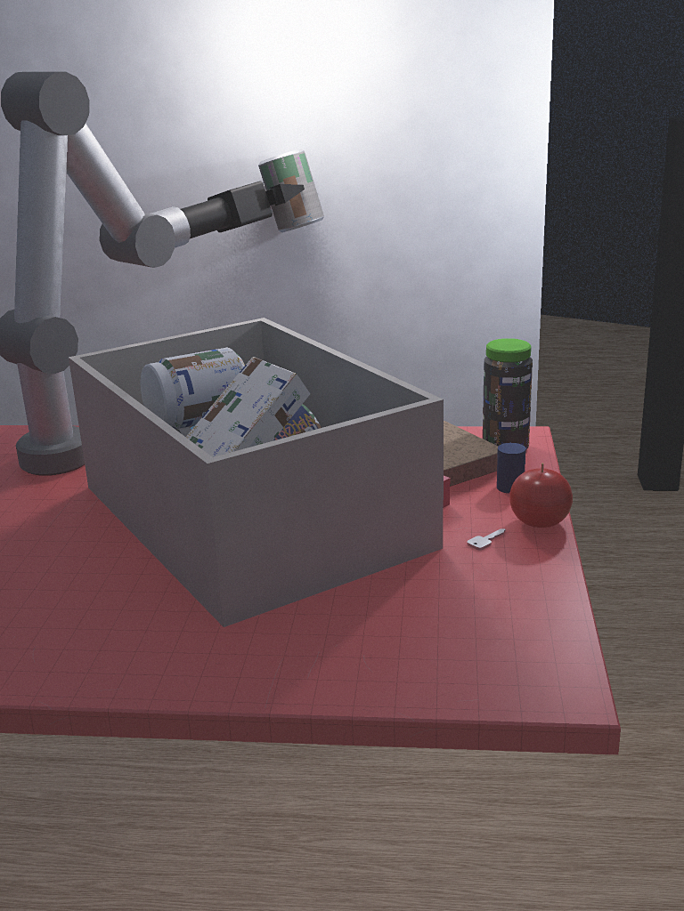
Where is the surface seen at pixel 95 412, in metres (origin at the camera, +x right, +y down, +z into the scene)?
(-0.279, -0.049, 1.143)

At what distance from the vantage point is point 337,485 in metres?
0.973

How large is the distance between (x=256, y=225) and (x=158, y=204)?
0.531 feet

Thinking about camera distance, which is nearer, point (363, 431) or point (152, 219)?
point (363, 431)

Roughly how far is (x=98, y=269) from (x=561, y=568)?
99.9 cm

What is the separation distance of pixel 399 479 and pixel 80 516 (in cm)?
40.3

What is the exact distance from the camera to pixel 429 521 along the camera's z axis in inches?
41.53

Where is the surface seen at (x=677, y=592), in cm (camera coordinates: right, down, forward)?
(79.7, 32.5, 240.2)

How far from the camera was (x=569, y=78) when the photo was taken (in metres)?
4.147

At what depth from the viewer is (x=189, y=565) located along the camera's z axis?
3.267ft

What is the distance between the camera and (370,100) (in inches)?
60.30

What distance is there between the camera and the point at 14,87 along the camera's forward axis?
1.177 meters

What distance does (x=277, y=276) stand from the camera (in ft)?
5.433

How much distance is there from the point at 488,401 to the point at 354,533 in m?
0.349

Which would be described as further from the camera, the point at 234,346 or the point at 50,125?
the point at 234,346

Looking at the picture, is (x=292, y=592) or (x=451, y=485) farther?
(x=451, y=485)

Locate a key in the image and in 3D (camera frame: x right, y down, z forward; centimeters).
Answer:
(484, 541), at (15.3, 9.2, 108.2)

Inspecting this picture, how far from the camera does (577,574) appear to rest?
102.0 cm
